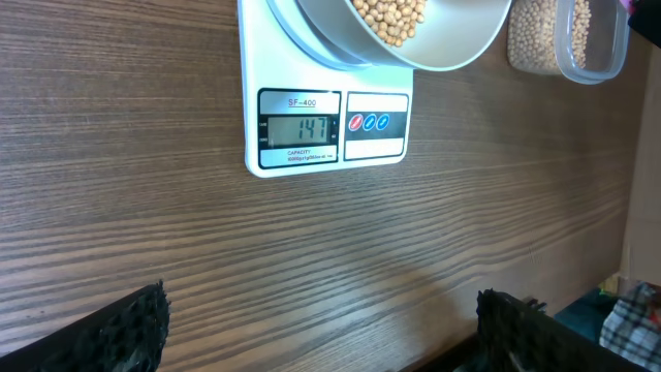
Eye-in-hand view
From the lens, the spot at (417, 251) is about 36.3 centimeters away.
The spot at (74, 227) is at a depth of 19.4 centimeters.
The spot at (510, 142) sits 43.4 centimeters from the camera.
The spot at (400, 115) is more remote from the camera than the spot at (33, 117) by 11.8 centimeters.
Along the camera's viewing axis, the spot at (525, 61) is 39.2 centimeters out.
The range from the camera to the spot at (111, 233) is 20.4 centimeters.
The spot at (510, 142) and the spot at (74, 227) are 46.0 centimeters apart.
